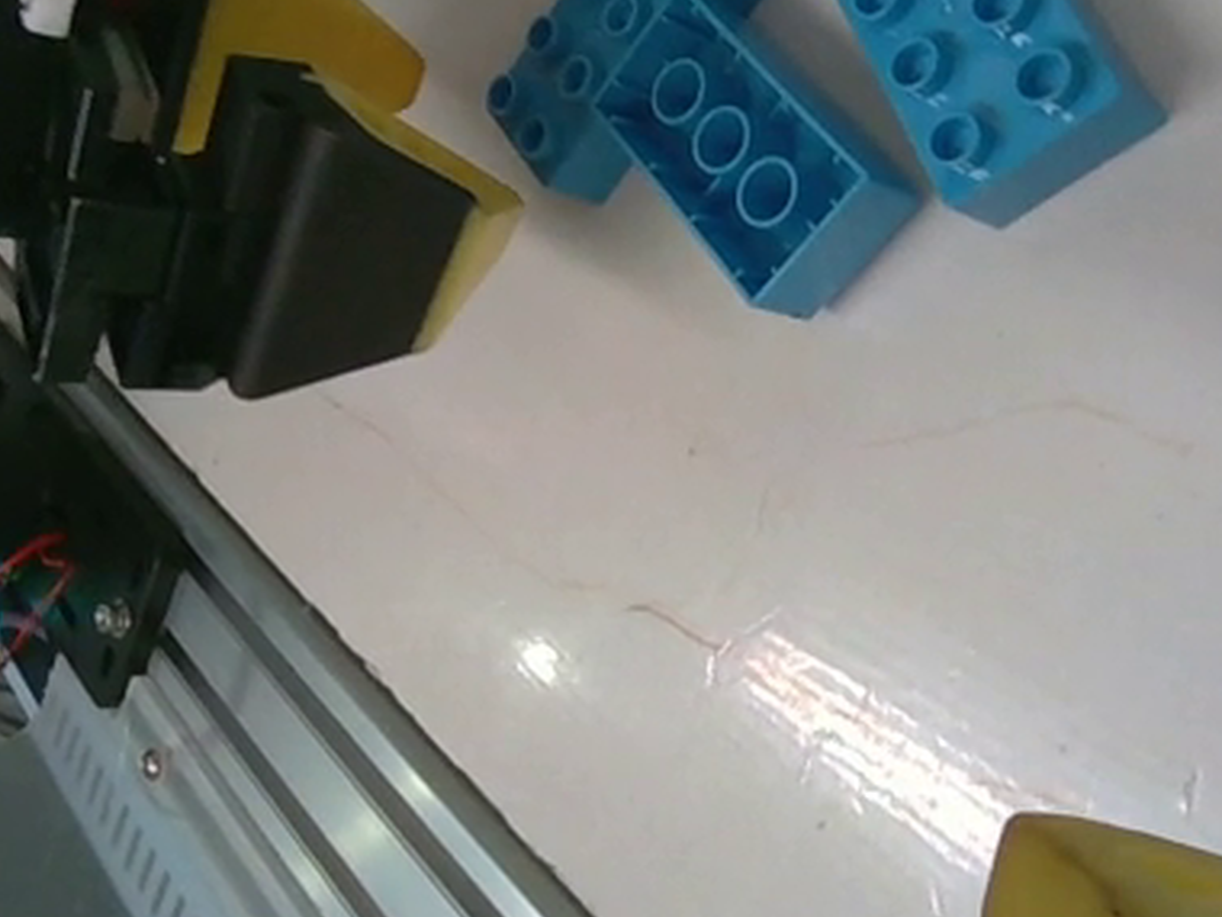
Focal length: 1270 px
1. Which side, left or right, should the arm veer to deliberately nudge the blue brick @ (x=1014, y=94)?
right
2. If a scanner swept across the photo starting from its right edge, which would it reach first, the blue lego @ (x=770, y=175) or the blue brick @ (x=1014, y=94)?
the blue brick
